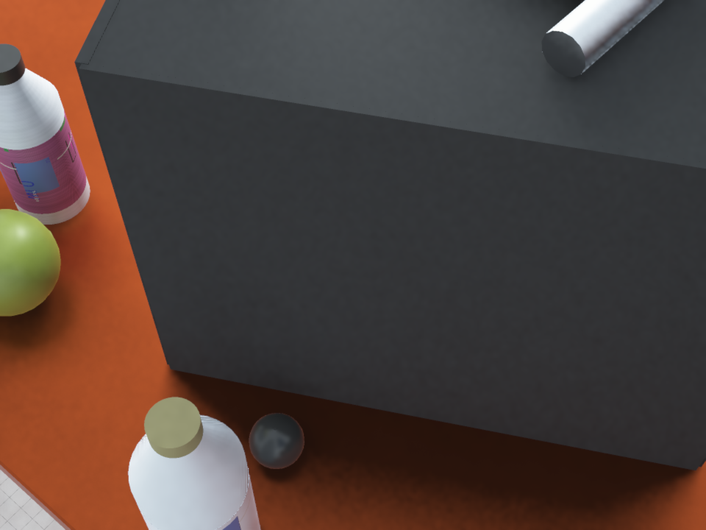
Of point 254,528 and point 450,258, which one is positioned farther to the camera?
point 254,528

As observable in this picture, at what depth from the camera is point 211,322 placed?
0.72 meters

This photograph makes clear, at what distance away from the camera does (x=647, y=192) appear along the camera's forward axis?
0.52m

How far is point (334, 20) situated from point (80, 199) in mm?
401

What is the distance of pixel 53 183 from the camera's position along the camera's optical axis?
0.84 metres

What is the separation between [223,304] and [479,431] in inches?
8.61

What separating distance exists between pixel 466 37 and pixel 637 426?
1.054 feet

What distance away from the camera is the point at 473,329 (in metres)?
0.66

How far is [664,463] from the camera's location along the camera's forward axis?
29.66 inches

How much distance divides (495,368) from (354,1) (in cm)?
26.8

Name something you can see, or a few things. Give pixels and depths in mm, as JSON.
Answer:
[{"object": "bottle", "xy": [190, 472], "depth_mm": 567}]

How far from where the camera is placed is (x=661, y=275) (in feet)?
1.87

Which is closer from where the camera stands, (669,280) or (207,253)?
(669,280)

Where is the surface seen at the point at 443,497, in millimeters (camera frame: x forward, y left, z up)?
(740, -65, -167)

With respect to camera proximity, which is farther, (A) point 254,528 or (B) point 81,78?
(A) point 254,528

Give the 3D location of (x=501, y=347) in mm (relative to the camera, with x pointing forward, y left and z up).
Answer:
(667, -96, -54)

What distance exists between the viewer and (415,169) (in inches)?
21.19

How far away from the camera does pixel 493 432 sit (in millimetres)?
769
